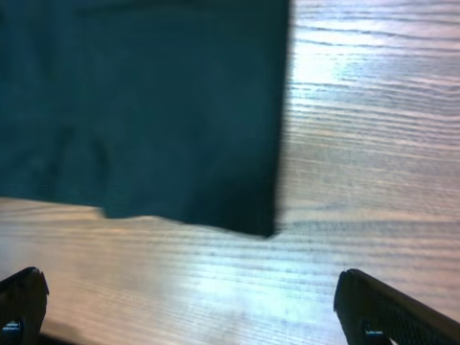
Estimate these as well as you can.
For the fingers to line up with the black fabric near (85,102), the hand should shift 99 mm to the left.
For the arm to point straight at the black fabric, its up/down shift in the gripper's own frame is 10 mm up.
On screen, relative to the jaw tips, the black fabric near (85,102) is higher.
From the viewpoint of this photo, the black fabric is 287 mm away.
